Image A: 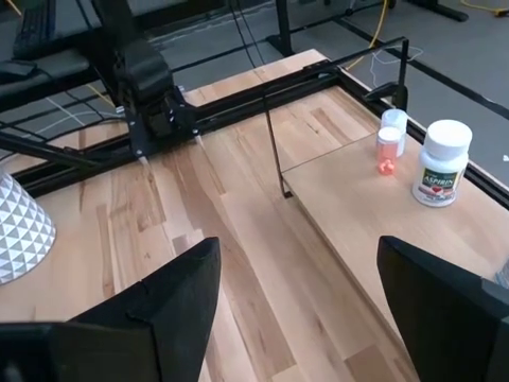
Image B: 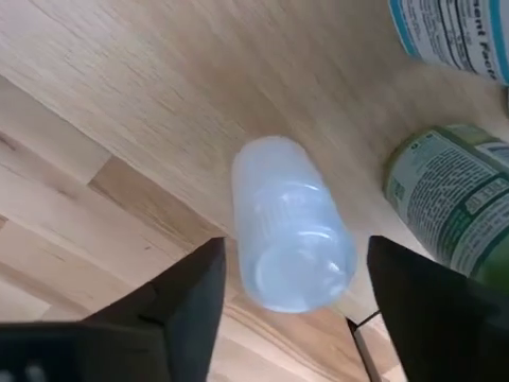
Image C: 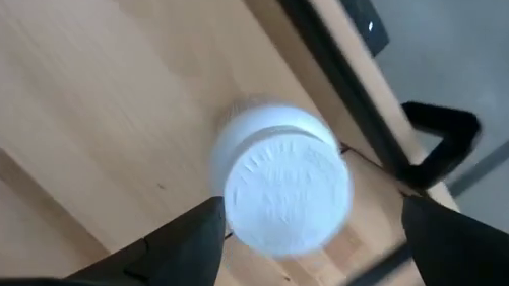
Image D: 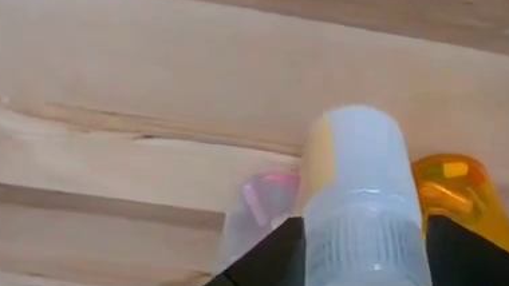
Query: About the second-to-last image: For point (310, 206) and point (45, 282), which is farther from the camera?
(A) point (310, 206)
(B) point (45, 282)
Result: A
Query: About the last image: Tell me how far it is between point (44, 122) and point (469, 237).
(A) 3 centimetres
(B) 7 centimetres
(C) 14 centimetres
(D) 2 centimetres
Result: C
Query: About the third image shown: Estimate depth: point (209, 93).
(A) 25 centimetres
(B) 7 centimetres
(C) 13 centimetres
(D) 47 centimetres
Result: A
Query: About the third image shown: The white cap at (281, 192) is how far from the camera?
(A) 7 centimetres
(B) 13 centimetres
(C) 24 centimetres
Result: B
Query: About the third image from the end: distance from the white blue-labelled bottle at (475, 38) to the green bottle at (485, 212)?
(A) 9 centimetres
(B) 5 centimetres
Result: B
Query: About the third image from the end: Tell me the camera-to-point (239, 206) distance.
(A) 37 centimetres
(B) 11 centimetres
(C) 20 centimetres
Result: B
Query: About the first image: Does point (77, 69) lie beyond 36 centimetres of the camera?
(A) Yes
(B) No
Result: A
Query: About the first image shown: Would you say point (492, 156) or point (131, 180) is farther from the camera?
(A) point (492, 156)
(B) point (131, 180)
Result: A
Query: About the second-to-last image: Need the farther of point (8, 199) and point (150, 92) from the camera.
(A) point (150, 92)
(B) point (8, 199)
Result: B
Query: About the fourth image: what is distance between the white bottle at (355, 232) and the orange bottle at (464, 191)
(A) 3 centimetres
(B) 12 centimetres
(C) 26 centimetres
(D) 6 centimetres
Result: D
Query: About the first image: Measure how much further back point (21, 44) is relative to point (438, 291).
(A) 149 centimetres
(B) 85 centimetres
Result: B
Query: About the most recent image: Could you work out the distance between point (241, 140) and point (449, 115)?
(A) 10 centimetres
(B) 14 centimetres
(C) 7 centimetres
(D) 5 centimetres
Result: C
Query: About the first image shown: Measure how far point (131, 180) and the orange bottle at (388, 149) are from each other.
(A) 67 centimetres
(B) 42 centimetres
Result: B
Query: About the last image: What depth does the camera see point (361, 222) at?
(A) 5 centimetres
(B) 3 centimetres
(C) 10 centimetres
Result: C
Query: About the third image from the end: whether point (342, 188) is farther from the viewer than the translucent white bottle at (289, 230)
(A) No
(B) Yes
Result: B
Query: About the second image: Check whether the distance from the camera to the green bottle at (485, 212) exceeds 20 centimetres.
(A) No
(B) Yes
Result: A
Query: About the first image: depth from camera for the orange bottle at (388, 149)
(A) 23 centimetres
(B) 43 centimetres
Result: B
